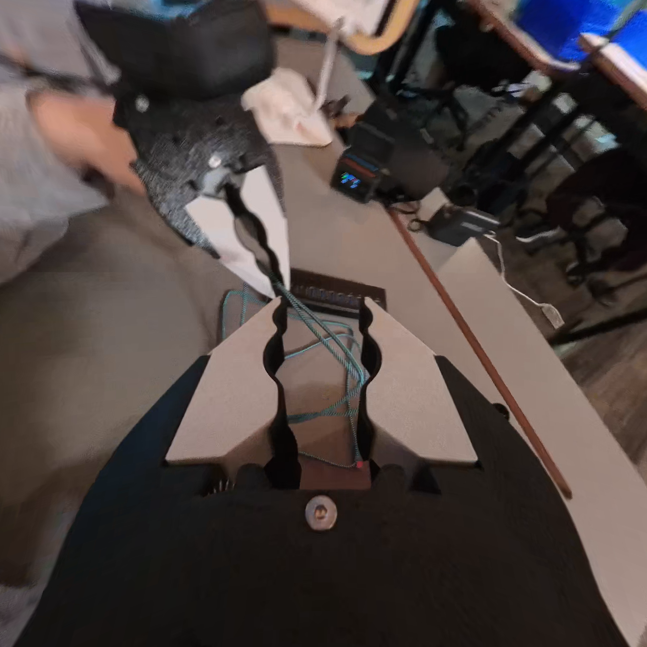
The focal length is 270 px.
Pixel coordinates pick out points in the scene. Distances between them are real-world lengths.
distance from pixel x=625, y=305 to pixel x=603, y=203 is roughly 116.6 cm
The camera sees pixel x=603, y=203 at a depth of 143.8 cm.
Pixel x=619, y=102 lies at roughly 106.5 cm from the camera.
